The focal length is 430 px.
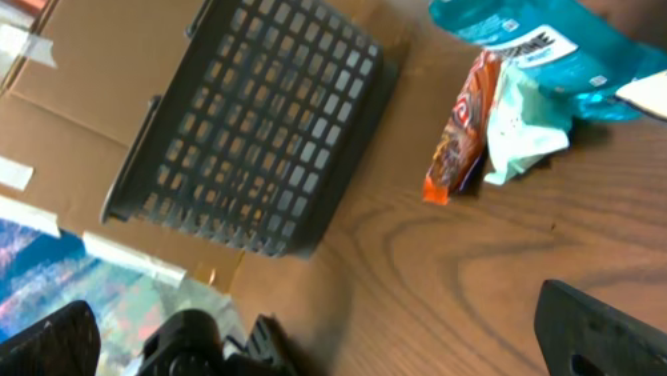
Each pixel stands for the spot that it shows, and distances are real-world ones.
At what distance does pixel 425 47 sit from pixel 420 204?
0.805 feet

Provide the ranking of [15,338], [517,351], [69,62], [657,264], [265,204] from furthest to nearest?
[69,62], [265,204], [517,351], [657,264], [15,338]

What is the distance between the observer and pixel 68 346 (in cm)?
8.1

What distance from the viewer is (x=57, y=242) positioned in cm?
82.6

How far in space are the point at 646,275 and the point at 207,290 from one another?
85.6 centimetres

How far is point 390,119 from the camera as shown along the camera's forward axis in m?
0.566

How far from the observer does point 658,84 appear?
18.4cm

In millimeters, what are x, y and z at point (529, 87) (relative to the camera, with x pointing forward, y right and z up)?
(280, 124, 65)

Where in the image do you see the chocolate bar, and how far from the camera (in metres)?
(457,135), 0.357 metres

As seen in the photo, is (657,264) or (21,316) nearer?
(657,264)

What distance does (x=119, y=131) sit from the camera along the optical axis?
0.834m

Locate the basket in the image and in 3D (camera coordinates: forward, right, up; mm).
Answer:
(256,102), at (529, -97, 107)

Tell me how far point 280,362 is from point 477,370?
0.281 m

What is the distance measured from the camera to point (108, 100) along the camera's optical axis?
81.7 cm

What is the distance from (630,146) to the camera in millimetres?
251

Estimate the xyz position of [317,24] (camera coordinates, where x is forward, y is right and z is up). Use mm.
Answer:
(546, -21, 210)

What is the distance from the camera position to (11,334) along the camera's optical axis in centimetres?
81.4

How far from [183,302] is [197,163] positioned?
1.709 ft

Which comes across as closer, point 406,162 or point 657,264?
point 657,264
